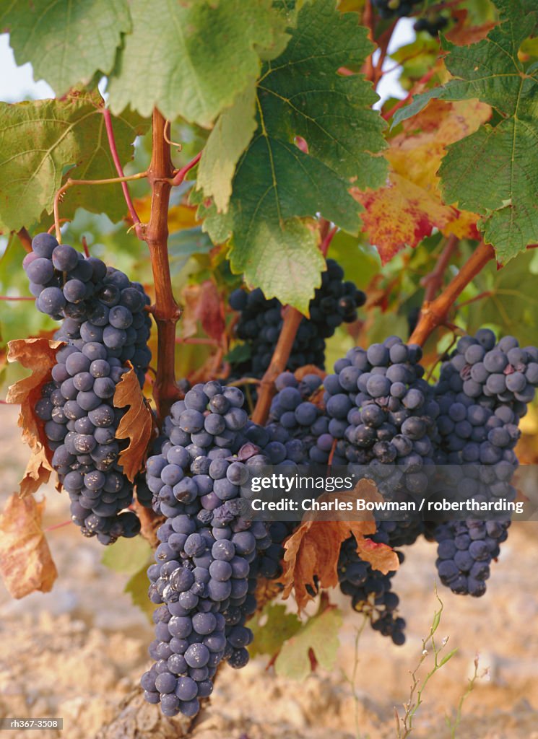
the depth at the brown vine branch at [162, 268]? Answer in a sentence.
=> Seen from the camera, the brown vine branch at [162, 268] lies at a depth of 60.8 cm.
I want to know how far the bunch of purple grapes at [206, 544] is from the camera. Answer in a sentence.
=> In camera coordinates, the bunch of purple grapes at [206, 544] has a depth of 59.3 cm.
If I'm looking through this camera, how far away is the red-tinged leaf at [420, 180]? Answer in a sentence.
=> The z-distance from the camera to the red-tinged leaf at [420, 180] is 71.0 cm.
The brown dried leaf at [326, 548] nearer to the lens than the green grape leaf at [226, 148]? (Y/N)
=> N
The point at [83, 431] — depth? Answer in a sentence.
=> The range from the camera to the point at [83, 431] is 59.0 cm.
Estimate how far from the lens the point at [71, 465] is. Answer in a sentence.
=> From where the picture was taken, the point at [71, 465] is about 60.3 cm away.
